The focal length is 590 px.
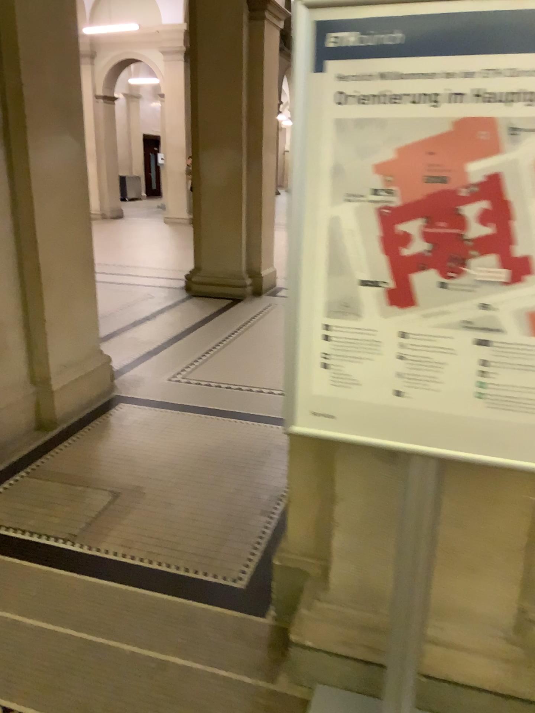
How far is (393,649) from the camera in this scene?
4.74 ft

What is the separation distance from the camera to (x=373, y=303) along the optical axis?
119 centimetres

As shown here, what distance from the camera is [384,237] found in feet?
3.76

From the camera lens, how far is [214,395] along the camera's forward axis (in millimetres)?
4051

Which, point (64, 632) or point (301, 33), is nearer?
point (301, 33)

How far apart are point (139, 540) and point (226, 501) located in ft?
1.53

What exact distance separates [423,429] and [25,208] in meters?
2.73

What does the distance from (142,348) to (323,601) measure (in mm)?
3460

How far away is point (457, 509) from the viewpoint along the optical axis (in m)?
1.59

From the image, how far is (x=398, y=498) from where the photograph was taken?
5.27 ft

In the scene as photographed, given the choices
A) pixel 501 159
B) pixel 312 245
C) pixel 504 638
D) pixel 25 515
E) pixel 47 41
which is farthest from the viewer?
pixel 47 41

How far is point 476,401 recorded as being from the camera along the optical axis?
3.86 feet

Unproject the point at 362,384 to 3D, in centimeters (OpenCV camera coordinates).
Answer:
(20, 8, 125)

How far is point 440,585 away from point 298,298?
3.21 ft

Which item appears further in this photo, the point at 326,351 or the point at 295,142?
the point at 326,351

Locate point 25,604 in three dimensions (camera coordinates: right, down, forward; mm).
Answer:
(-866, 918, 2123)

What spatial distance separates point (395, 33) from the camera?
3.42 ft

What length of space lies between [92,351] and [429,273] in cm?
312

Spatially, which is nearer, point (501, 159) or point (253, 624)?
point (501, 159)

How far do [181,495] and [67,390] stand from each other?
3.98 feet

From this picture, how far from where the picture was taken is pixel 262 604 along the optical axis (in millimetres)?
2127

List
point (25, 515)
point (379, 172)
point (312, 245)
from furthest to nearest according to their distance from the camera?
point (25, 515), point (312, 245), point (379, 172)

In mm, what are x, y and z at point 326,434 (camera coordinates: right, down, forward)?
(132, 190, 1310)
